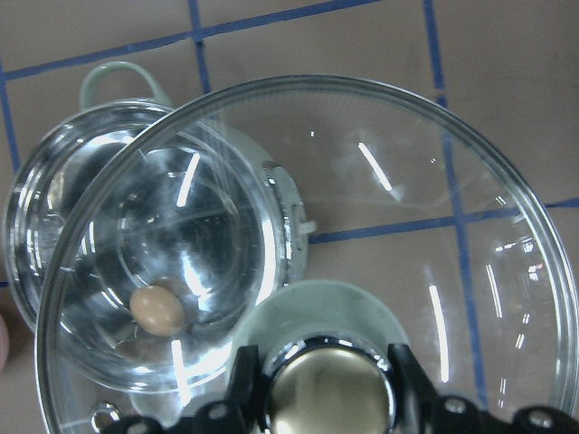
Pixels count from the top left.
**Question:** Is the lid at (431, 223) to your left, gripper-wise?
Options: Yes | No
**Answer:** No

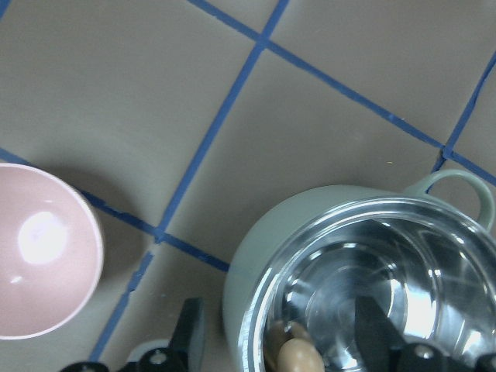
**Question:** Is the egg at (298, 356) to your left, gripper-wise?
Options: Yes | No
**Answer:** No

